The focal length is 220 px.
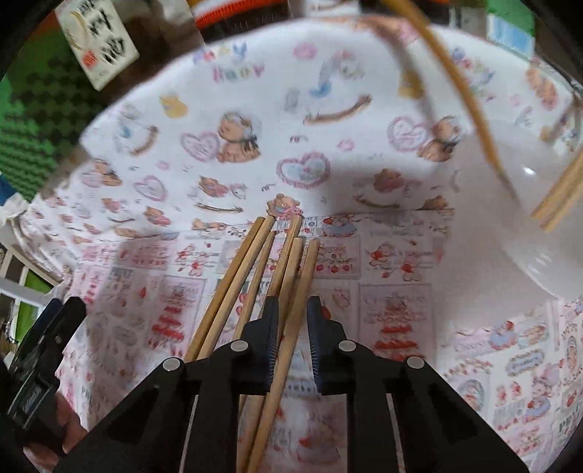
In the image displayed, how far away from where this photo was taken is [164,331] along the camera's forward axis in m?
0.161

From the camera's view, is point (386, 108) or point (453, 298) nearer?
point (386, 108)

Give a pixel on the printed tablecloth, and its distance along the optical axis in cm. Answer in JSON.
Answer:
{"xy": [254, 120], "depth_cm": 11.3}

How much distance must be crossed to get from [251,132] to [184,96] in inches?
1.86

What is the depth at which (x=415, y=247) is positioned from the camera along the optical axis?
0.153 metres

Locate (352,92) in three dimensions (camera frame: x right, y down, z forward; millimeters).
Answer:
(32, -80, 95)

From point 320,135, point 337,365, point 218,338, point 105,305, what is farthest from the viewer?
point 105,305

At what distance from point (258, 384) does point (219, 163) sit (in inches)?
5.34

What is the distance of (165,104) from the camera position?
0.321 feet

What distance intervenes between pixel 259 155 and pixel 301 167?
30 millimetres

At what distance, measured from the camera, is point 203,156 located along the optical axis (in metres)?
0.137

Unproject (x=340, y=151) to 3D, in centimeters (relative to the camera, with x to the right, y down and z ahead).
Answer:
(3.1, -6.0, 13.1)

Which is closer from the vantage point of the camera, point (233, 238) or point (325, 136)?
point (325, 136)

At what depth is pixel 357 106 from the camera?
10.2 centimetres

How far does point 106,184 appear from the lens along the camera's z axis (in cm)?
15.2

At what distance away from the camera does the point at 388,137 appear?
0.117m

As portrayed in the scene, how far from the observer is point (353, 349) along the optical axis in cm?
7.6

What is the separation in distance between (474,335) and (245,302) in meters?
0.170

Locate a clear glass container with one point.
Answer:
(539, 203)
